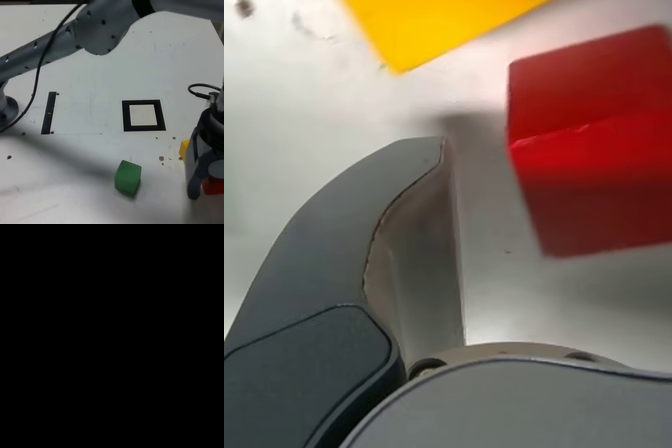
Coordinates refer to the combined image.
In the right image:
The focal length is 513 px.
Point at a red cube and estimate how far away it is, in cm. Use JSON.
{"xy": [604, 136], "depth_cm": 10.8}
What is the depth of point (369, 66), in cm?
14.7
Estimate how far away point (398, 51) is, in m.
0.098
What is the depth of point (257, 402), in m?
0.064
